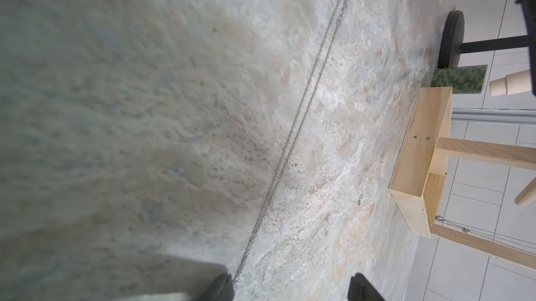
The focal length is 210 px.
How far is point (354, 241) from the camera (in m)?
0.216
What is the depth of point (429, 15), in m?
0.265
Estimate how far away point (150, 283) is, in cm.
7.2
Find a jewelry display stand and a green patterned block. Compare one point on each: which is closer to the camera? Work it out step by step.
Jewelry display stand: pixel (418, 160), depth ≈ 26.9 cm
Green patterned block: pixel (460, 79), depth ≈ 32.8 cm
Comparison: 26.9 < 32.8
Answer: jewelry display stand
